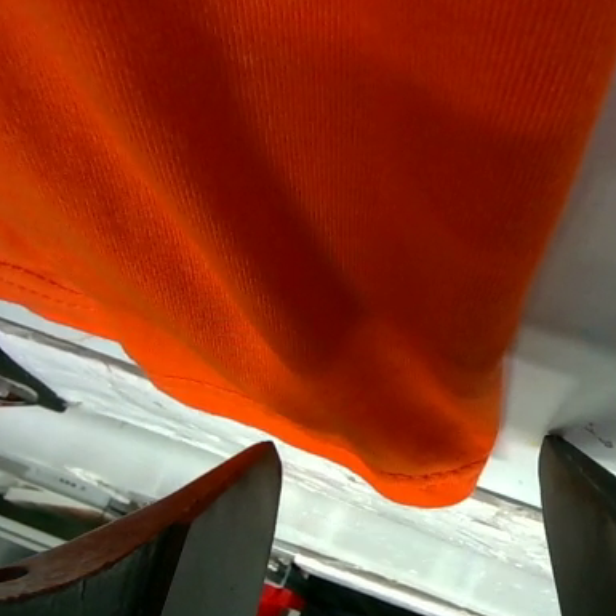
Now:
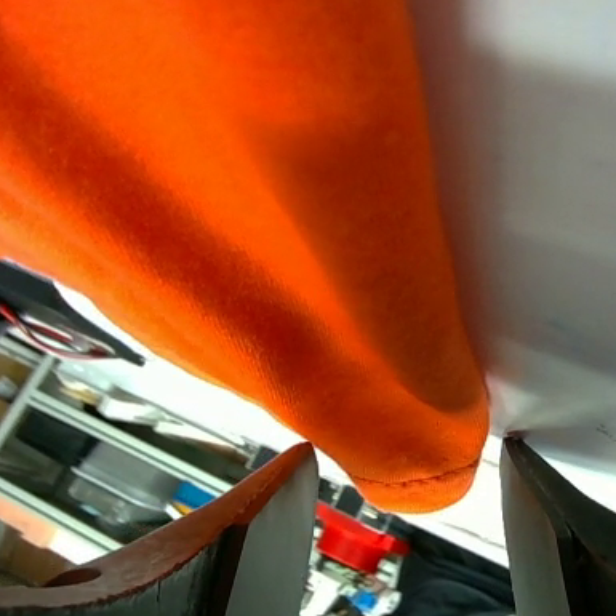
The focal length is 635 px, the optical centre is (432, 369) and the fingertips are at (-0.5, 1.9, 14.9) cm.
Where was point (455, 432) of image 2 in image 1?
[476, 422]
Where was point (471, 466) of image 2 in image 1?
[482, 462]
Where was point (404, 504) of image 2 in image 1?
[421, 497]
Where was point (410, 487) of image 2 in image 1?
[430, 479]
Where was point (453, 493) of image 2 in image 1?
[463, 490]
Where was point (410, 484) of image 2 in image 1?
[431, 476]
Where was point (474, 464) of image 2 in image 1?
[484, 460]
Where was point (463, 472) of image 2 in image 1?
[476, 467]
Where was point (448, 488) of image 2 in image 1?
[461, 484]
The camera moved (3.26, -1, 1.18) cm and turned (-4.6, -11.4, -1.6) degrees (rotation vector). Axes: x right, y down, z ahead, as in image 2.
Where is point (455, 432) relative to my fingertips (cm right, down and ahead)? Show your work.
In image 1: (476, 422)
Lens distortion: small
With the camera's turn undone = (476, 422) rotated by (4.6, 11.4, 1.6) degrees = (605, 375)
Parallax in x = 605 - 455 = 150 px
Pixels from centre = 605 - 432 = 173 px
Depth = (focal length * move right - pixels from centre * move ahead) / parallax = (635 * 3.26 - 173 * 1.18) / 150 = (2070.1 - 204.14) / 150 = 1865.96 / 150 = 12.4 cm
Right of the camera = (x - centre x) * depth / focal length = (455 - 432) * 12.4 / 635 = 0.4 cm
Down from the camera = (y - centre y) * depth / focal length = (432 - 369) * 12.4 / 635 = 1.2 cm
From the fingertips = (right, down, depth) - fingertips = (0.4, 1.2, 12.4) - (-0.5, 1.9, 14.9) = (0.9, -0.7, -2.5) cm
Between the fingers? no
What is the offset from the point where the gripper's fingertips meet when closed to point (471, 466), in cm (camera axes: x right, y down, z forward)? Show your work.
In image 1: (482, 462)
Lens distortion: small
With the camera's turn undone = (482, 462) rotated by (4.6, 11.4, 1.6) degrees = (610, 416)
Parallax in x = 610 - 471 = 139 px
Pixels from centre = 610 - 432 = 178 px
Depth = (focal length * move right - pixels from centre * move ahead) / parallax = (635 * 3.26 - 178 * 1.18) / 139 = (2070.1 - 210.04) / 139 = 1860.06 / 139 = 13.4 cm
Right of the camera = (x - centre x) * depth / focal length = (471 - 432) * 13.4 / 635 = 0.8 cm
Down from the camera = (y - centre y) * depth / focal length = (466 - 369) * 13.4 / 635 = 2.0 cm
From the fingertips = (right, down, depth) - fingertips = (0.8, 2.0, 13.4) - (-0.5, 1.9, 14.9) = (1.3, 0.1, -1.5) cm
Between the fingers? maybe
